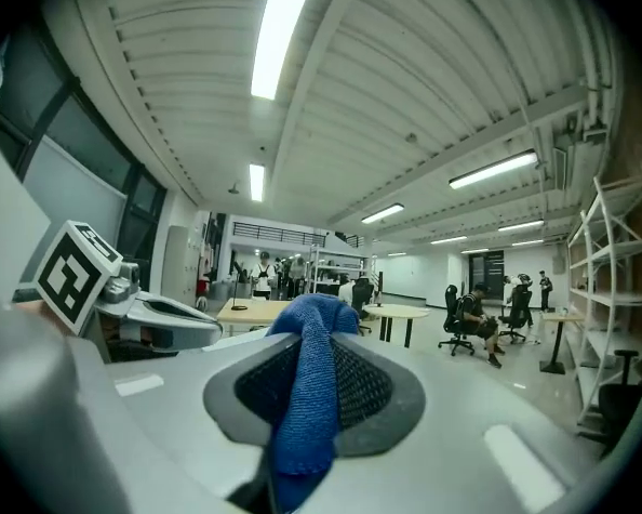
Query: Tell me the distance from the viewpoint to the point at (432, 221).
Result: 3539 millimeters
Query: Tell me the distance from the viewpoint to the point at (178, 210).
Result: 2570 millimeters
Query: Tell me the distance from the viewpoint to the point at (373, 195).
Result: 2960 millimeters
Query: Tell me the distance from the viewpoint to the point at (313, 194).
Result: 3213 millimeters
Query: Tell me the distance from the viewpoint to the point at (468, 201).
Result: 2623 millimeters
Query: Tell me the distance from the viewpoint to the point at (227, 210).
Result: 3719 millimeters
